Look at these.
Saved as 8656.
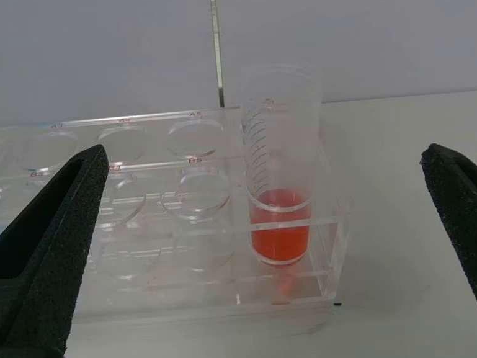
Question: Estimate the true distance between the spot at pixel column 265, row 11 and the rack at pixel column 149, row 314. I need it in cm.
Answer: 21.7

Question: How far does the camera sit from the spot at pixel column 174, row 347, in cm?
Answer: 20.9

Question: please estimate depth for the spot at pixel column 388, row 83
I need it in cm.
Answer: 33.9

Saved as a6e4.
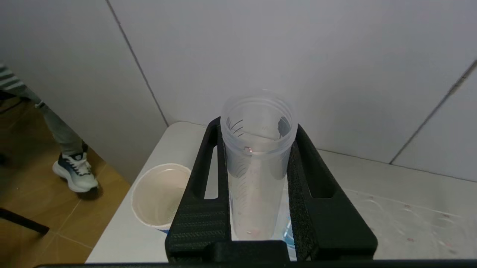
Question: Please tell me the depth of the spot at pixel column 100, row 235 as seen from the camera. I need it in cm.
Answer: 109.1

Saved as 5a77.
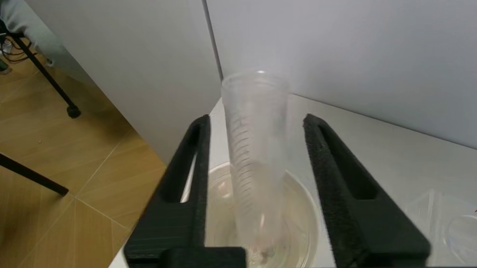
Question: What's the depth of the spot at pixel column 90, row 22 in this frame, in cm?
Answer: 40.8

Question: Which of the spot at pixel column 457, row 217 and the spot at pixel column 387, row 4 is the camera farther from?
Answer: spot at pixel column 457, row 217

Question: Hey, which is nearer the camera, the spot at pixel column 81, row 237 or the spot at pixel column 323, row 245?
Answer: spot at pixel column 323, row 245

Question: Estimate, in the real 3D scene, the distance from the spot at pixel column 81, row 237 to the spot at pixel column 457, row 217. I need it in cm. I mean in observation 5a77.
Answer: 117.2

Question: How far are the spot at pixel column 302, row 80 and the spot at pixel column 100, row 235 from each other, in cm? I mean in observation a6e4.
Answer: 118.5

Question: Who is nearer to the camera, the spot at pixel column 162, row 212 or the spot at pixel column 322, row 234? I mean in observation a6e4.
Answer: spot at pixel column 322, row 234

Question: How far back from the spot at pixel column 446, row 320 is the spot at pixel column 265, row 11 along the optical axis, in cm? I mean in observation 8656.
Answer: 7.2

